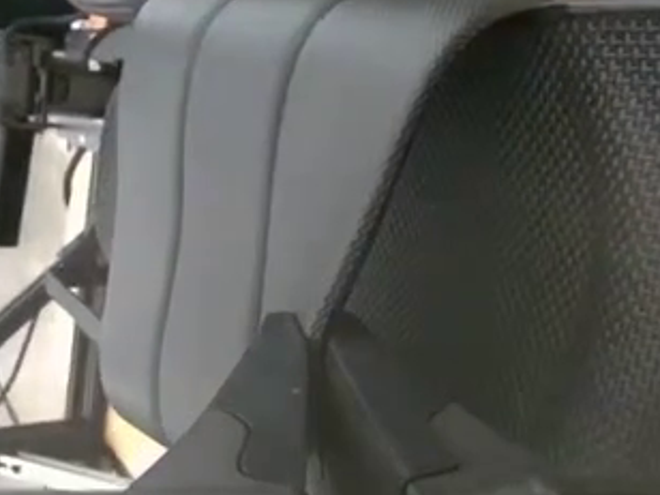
1. camera to the surface at (588,196) distance pls
A: 38.6 cm B: 11.9 cm C: 21.4 cm
B
2. camera to the surface at (517,189) distance pls
A: 99.1 cm B: 49.7 cm C: 12.5 cm D: 24.9 cm
C
3. camera to the surface at (560,63) distance pls
A: 47.1 cm B: 11.6 cm C: 23.3 cm D: 95.1 cm
B
4. camera to the surface at (493,382) distance pls
A: 13.2 cm B: 28.2 cm
A
5. camera to the surface at (378,461) distance pls
A: 4.3 cm B: 7.2 cm C: 2.6 cm D: 1.6 cm
B
